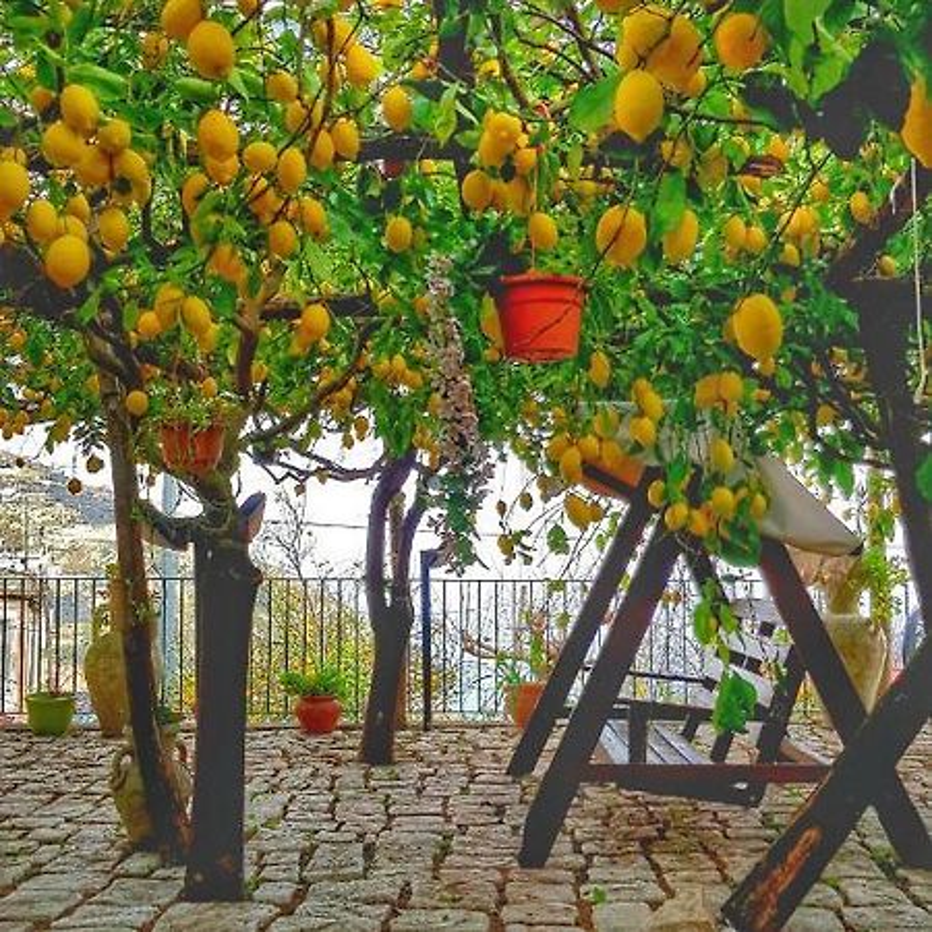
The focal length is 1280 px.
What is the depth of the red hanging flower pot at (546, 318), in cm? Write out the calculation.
Edges: (541, 273), (541, 362)
Actual size ≈ 22.7 cm
Apparent size = 362 - 273 = 89 px
Distance = focal length × actual size / apparent size = 1280 × 22.7 / 89 = 326.5 cm
